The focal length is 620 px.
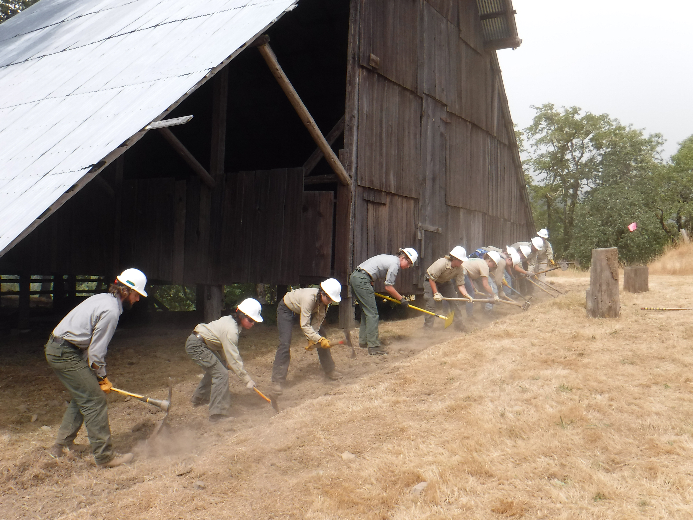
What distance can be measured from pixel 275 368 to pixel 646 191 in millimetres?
35767

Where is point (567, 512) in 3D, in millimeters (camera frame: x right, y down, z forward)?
(1658, 1896, 4703)

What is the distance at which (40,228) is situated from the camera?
46.7ft

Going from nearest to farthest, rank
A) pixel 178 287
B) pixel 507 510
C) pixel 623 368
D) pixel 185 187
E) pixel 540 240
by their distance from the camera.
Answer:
pixel 507 510, pixel 623 368, pixel 185 187, pixel 540 240, pixel 178 287

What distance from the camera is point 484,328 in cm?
1121

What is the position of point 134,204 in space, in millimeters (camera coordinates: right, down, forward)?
(-4445, -1170, 12844)

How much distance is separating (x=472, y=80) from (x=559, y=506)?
14.0m

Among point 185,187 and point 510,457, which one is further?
point 185,187

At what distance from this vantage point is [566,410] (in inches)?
261

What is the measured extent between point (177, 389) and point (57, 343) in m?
2.94

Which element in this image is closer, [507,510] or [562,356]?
[507,510]

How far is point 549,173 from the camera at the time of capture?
156 ft

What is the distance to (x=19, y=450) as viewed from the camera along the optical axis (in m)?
6.10

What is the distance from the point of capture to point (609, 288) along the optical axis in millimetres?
10746

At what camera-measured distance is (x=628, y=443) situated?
19.3ft

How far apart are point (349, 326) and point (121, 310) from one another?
6306 millimetres

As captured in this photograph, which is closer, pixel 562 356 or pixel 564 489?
pixel 564 489

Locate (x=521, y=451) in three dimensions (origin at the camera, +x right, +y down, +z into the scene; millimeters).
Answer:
(1624, 1774, 5798)

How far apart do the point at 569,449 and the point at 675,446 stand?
3.11 feet

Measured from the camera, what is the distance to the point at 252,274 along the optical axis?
1176 cm

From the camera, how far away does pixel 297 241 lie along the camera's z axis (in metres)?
11.5

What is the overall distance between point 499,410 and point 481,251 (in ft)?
26.9

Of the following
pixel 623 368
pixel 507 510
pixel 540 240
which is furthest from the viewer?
pixel 540 240
